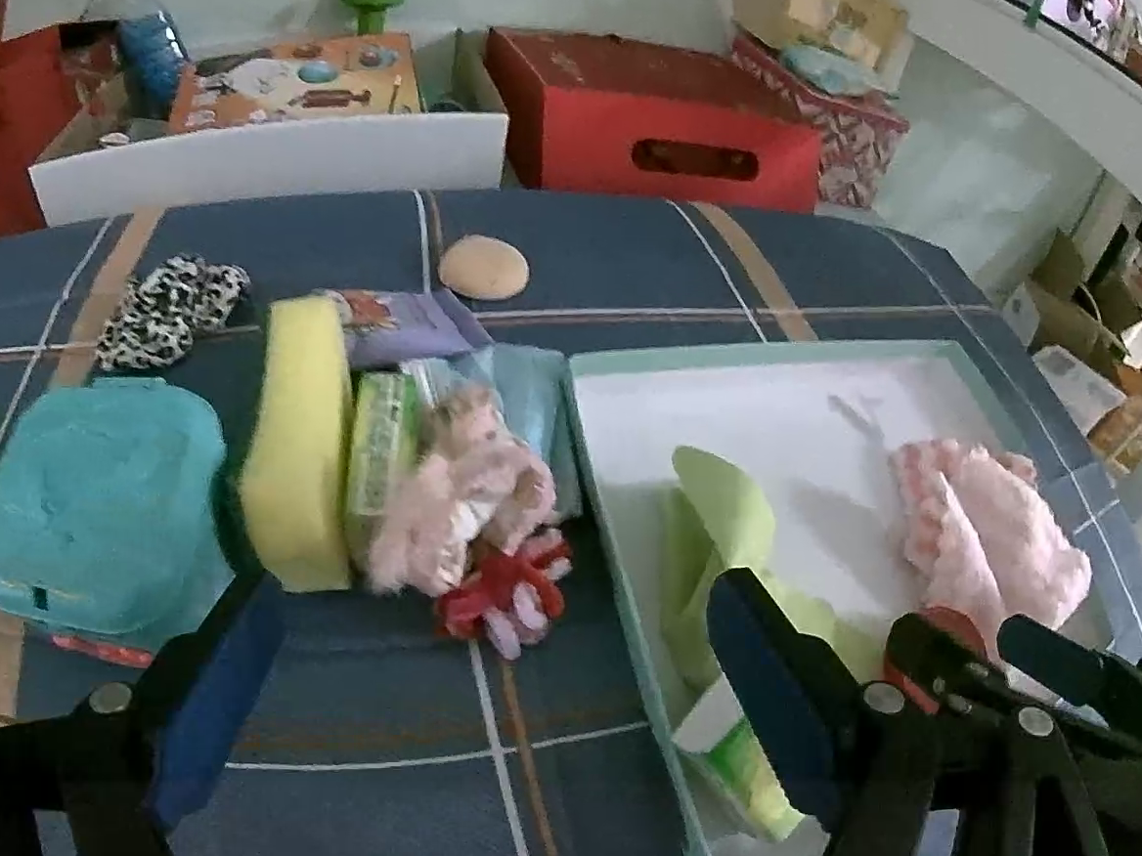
(1) If this photo were turned upside down, would the teal wipes pack show up to the left or right of the tan puff?
Options: right | left
Solution: right
(2) Someone faces the lens and wants the teal wipes pack. Starting from the tan puff, which way should they reach, their left or right?
Options: left | right
Solution: right
(3) Suppose a robot must pull the yellow sponge, not push it, so it ends up further off-centre in the image. Which side of the yellow sponge should the gripper hold, right or left?
Options: right | left
Solution: left
(4) If a hook dragged the yellow sponge horizontally until it lined up with the picture's centre, would it move right or left?
Options: left | right
Solution: right
